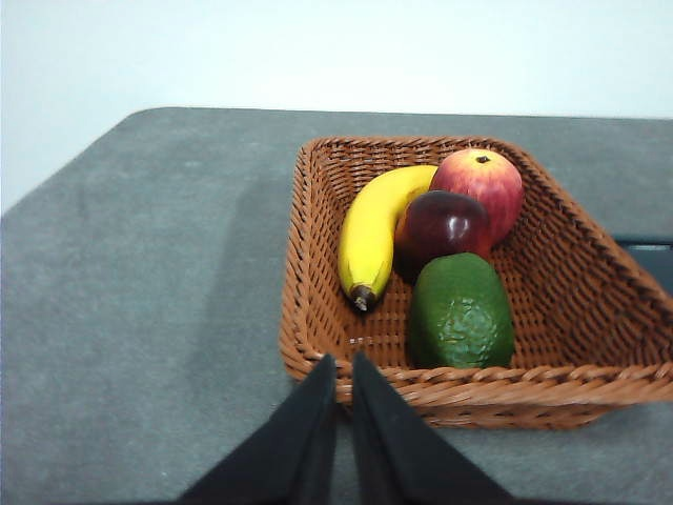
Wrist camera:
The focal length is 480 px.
Relative to the jaws, the side-to-side position of the banana seen at (373, 230) is 0.019 m to the right.
Relative to the jaws, the side-to-side position of the avocado seen at (462, 311) is 0.057 m to the right.
Relative to the jaws, the side-to-side position of the red-orange fruit seen at (485, 182) is 0.098 m to the right.
Relative to the jaws, the side-to-side position of the dark maroon fruit seen at (447, 221) is 0.064 m to the right.
Relative to the jaws, the side-to-side position of the wicker basket seen at (314, 317) is 0.016 m to the left.
